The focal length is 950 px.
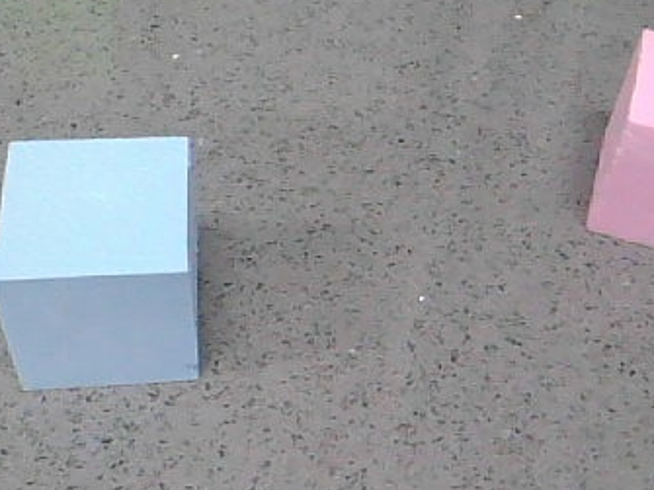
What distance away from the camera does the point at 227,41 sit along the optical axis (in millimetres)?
464

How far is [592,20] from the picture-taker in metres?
0.487

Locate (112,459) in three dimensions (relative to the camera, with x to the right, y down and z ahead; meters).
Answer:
(-0.070, 0.070, 0.315)

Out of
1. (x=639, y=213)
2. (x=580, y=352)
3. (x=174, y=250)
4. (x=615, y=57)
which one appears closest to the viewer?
(x=174, y=250)

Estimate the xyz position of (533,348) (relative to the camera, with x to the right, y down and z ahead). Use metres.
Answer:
(0.075, 0.038, 0.351)

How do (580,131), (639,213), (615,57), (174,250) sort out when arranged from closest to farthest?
(174,250)
(639,213)
(580,131)
(615,57)

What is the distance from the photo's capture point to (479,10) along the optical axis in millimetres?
490

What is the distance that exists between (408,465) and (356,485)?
0.062 feet

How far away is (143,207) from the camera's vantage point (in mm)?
306

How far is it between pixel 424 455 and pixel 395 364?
37mm

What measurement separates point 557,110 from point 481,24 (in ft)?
0.233

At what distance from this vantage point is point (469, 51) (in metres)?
0.466

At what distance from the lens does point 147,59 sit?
0.452 meters

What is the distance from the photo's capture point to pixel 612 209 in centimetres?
37.8

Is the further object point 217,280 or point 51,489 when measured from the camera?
point 217,280

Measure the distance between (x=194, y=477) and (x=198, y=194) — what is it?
127 mm

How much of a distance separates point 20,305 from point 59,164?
0.051m

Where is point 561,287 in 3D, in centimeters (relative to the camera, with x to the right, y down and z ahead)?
(9.0, 1.6, 37.1)

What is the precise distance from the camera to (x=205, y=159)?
0.409m

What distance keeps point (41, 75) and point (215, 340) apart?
17.3 centimetres

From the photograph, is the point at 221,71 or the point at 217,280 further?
the point at 221,71

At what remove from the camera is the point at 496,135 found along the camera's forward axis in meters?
0.426

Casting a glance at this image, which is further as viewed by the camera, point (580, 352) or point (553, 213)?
point (553, 213)
